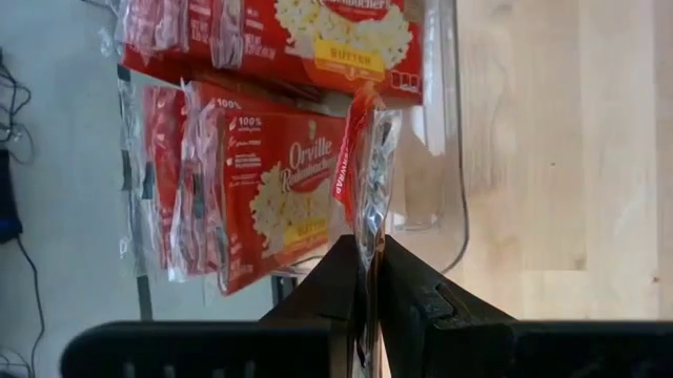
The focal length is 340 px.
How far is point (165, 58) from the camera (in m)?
0.184
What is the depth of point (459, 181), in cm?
29.2
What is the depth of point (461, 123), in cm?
28.8
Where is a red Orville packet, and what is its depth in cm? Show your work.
Position in the image: (279, 145)
Edge pixels: (281, 266), (282, 114)
Apparent size = sqrt((282 - 281)^2 + (266 - 114)^2) = 152 px
Actual size: about 9.7 cm
Distance from the camera = focal length * actual size / apparent size = 340 * 9.7 / 152 = 21.7 cm
